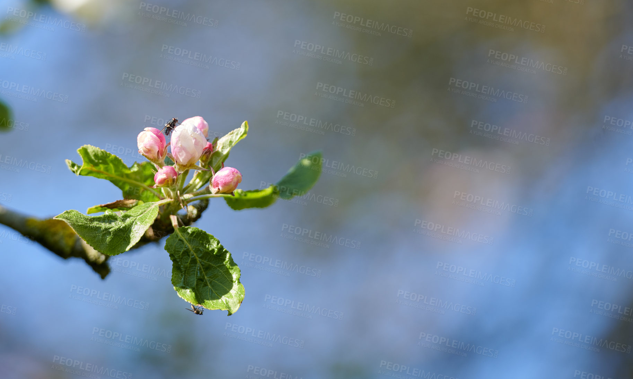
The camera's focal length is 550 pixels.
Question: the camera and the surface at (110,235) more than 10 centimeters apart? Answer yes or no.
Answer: yes

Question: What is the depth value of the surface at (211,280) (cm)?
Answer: 18.6 centimeters

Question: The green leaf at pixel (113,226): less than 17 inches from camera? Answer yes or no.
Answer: yes

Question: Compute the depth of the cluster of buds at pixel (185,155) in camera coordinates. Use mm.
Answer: 187 millimeters

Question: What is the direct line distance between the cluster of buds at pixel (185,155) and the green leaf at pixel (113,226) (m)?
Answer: 0.033 meters

